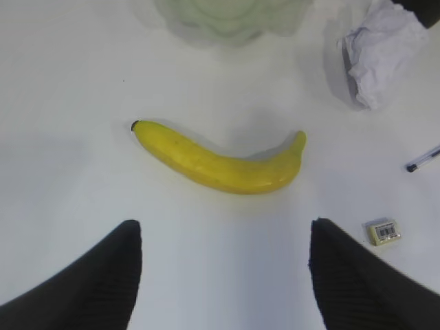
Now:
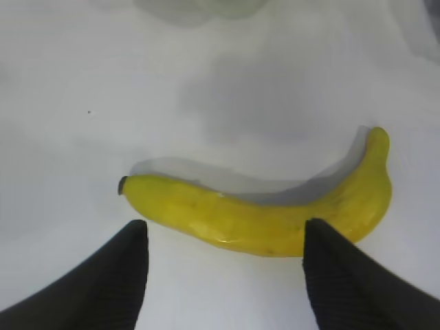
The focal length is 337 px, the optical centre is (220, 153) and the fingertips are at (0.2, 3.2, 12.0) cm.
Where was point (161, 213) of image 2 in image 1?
[155, 143]
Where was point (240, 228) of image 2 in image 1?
[201, 162]
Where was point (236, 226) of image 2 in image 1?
[199, 160]
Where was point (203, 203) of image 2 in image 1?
[182, 143]
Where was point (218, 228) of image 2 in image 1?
[189, 159]
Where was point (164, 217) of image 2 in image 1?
[156, 146]
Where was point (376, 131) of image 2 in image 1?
[299, 133]
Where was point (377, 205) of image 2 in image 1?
[290, 173]
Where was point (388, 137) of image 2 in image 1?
[306, 137]
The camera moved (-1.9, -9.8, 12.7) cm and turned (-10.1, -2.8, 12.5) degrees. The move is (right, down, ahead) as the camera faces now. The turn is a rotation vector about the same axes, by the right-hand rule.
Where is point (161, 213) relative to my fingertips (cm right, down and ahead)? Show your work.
In image 1: (155, 143)
Lens distortion: small
Corrected for the turn = (155, 143) rotated by (10.1, 2.8, -12.5) degrees = (164, 96)
Parallax in y = 96 - 213 = -117 px
Pixels from centre = 96 - 153 = -57 px
Depth = (focal length * move down - pixels from centre * move ahead) / parallax = (337 * (-9.8) - (-57) * 12.7) / (-117) = (-3302.6 - (-723.9)) / (-117) = -2578.7 / (-117) = 22.0 cm
Right of the camera = (x - centre x) * depth / focal length = (161 - 220) * 22.0 / 337 = -3.9 cm
Down from the camera = (y - centre y) * depth / focal length = (213 - 153) * 22.0 / 337 = 3.9 cm
Offset = (right, down, depth) - fingertips = (-3.9, 3.9, 22.0) - (0.2, 3.2, 12.0) = (-4.1, 0.7, 10.0) cm
Between the fingers? no
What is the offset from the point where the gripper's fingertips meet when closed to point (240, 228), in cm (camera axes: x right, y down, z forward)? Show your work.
In image 1: (201, 162)
Lens distortion: small
Corrected for the turn = (201, 162) rotated by (10.1, 2.8, -12.5) degrees = (213, 105)
Parallax in y = 105 - 228 = -123 px
Pixels from centre = 105 - 153 = -48 px
Depth = (focal length * move down - pixels from centre * move ahead) / parallax = (337 * (-9.8) - (-48) * 12.7) / (-123) = (-3302.6 - (-609.6)) / (-123) = -2693 / (-123) = 21.9 cm
Right of the camera = (x - centre x) * depth / focal length = (240 - 220) * 21.9 / 337 = 1.3 cm
Down from the camera = (y - centre y) * depth / focal length = (228 - 153) * 21.9 / 337 = 4.9 cm
Offset = (right, down, depth) - fingertips = (1.3, 4.9, 21.9) - (0.2, 3.2, 12.0) = (1.1, 1.7, 9.9) cm
Between the fingers? no
